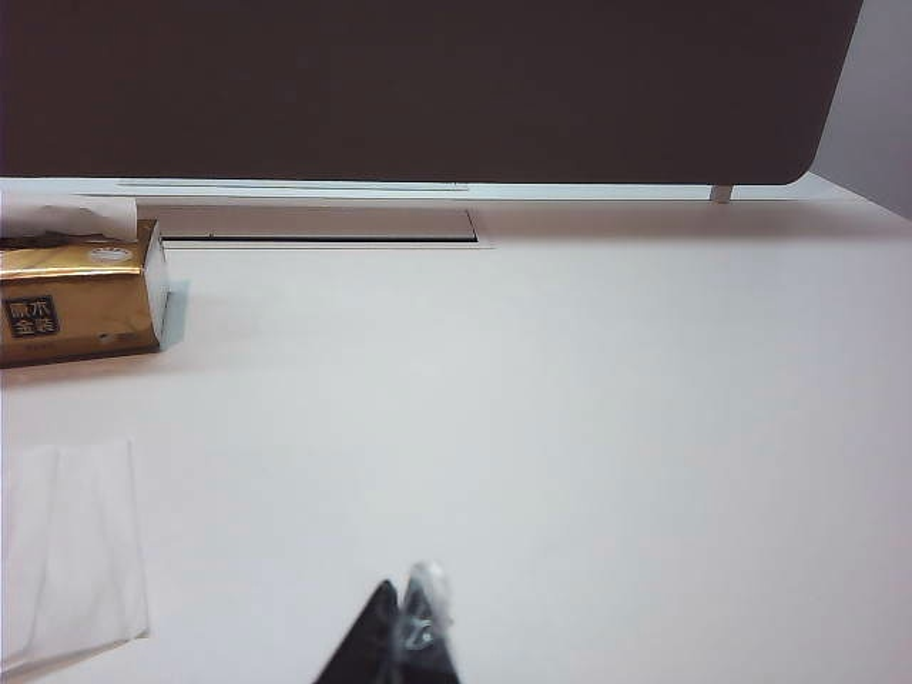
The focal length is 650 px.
Is the white tissue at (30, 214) right or left of the gripper's fingertips from this viewpoint?
[a] right [b] left
b
Relative to the tissue box at (80, 295), is the gripper positioned on the left or the right in this image?
[a] right [b] left
a
Would the gripper fingertips undershoot the tissue box at (80, 295) given a forward move of 50cm?
[a] Yes [b] No
b
